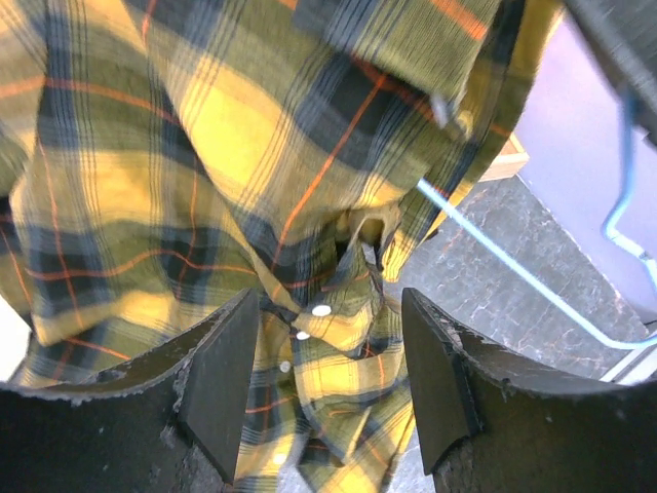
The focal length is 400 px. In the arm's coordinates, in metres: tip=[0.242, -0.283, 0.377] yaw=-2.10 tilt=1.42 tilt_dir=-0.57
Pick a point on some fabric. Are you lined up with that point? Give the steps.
Fabric: at (201, 151)
Spot straight below the gripper: (264, 409)
Offset right in the picture ≈ -0.059 m
Offset up in the picture ≈ 0.080 m
Picture right, in the arm's axes = (cos(yaw), sin(yaw)) = (cos(-2.10), sin(-2.10)) = (-0.505, -0.863)
Picture up, in the arm's axes = (-sin(yaw), cos(yaw)) = (0.863, -0.505)
Move = offset right * picture right + offset up * picture up = -0.059 * (-0.505, -0.863) + 0.080 * (0.863, -0.505) = (0.099, 0.011) m
New position = tip + move = (0.242, -0.283) + (0.099, 0.011) = (0.341, -0.272) m
Distance to move = sqrt(0.099^2 + 0.011^2) = 0.100 m
Lined up (within 0.02 m)? 0.100 >= 0.02, so no
